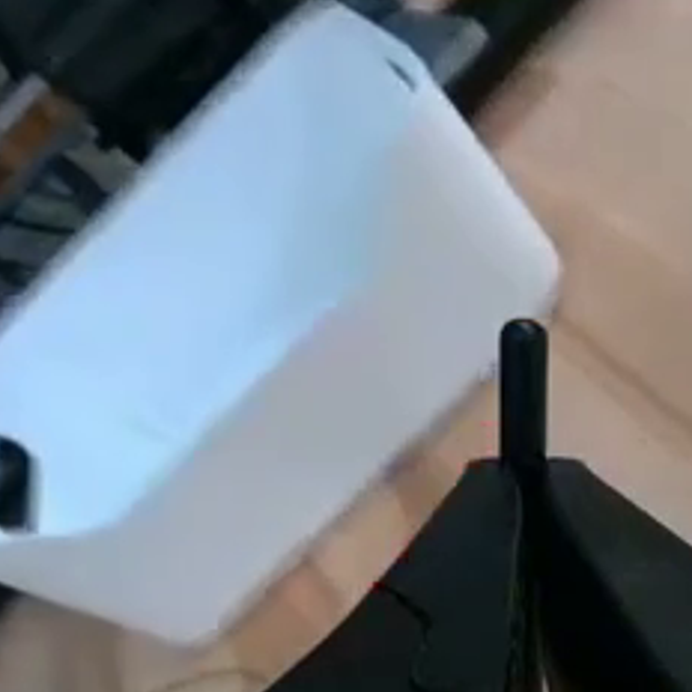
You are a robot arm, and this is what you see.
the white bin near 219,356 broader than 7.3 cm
Yes.

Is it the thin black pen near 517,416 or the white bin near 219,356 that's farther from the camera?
The white bin.

